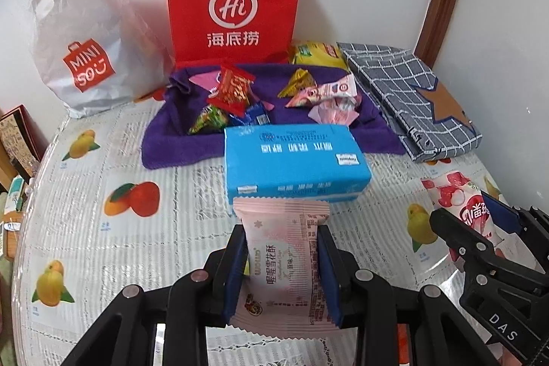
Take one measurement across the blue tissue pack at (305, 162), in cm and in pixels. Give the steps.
Real span: about 15.3 cm
Opposite edges: (223, 166), (366, 160)
Apparent span = sqrt((366 - 223)^2 + (166 - 160)^2) = 143 px
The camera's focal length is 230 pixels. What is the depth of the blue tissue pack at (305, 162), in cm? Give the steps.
Depth = focal length * real span / apparent span = 230 * 15.3 / 143 = 24.6 cm
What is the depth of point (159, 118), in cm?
28.7
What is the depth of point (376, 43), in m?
0.55
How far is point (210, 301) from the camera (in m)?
0.07
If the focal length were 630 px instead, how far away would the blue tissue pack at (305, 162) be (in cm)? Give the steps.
Depth = focal length * real span / apparent span = 630 * 15.3 / 143 = 67.4 cm
